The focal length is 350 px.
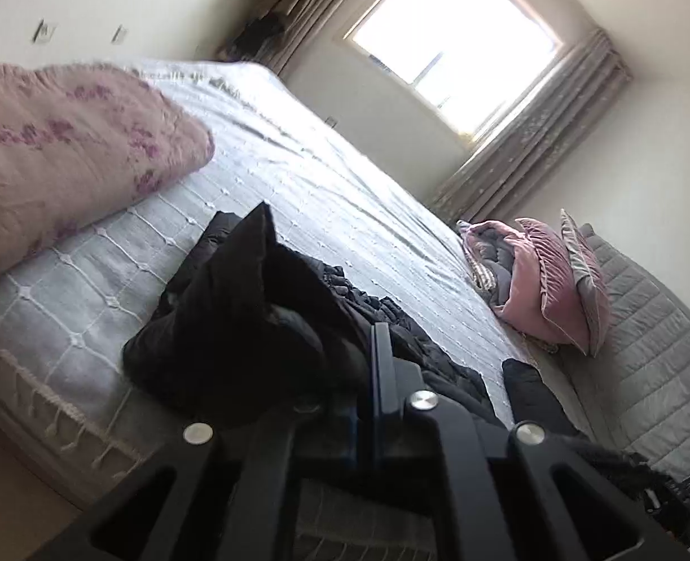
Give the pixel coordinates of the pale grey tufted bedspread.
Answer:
[320, 185]

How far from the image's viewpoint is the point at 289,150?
1.042m

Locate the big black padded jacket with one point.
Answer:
(241, 321)

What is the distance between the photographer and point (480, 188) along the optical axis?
2.696m

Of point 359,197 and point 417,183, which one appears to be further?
point 417,183

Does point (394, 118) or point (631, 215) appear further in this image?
point (394, 118)

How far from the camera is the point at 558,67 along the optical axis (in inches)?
84.37

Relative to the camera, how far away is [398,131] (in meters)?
2.728

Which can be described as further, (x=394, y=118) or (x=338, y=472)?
(x=394, y=118)

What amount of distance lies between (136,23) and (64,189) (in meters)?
1.664

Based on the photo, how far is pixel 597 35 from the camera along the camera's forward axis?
1891 millimetres

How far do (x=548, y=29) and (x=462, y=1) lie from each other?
80.9cm

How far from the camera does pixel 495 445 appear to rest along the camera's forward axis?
67 mm

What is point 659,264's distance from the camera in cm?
128.6

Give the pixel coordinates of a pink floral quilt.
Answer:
(38, 152)

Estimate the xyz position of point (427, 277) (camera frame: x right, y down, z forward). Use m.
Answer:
(0.259, -0.008, 1.082)

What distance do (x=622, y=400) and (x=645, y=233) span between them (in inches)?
42.68

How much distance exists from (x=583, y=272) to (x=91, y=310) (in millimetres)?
1517

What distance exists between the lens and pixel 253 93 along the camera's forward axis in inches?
47.89

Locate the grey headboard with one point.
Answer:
(676, 360)

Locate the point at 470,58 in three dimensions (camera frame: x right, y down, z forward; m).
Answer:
(1.072, -1.884, 2.416)
